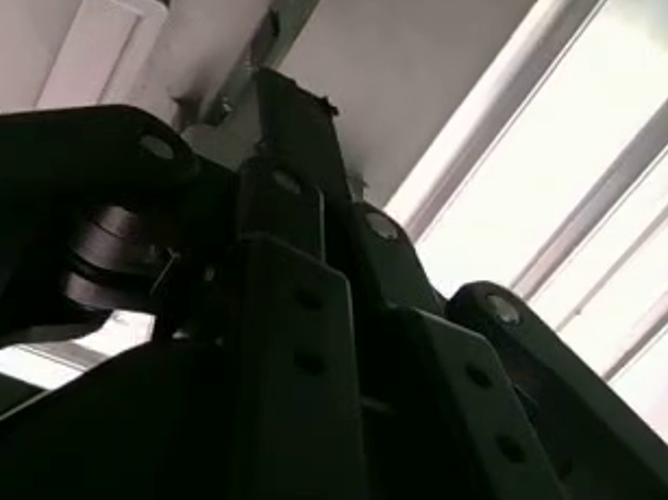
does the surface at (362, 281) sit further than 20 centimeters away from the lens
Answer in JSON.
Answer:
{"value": false}
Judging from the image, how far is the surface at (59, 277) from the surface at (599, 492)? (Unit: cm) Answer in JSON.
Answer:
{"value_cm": 7.1}
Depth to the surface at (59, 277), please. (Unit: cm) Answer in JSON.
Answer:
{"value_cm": 10.8}
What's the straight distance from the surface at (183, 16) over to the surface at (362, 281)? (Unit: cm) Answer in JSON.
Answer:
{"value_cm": 9.6}
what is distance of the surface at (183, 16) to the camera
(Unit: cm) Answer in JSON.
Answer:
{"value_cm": 18.8}
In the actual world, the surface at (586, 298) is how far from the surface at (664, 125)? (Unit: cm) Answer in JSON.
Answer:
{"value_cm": 5.7}
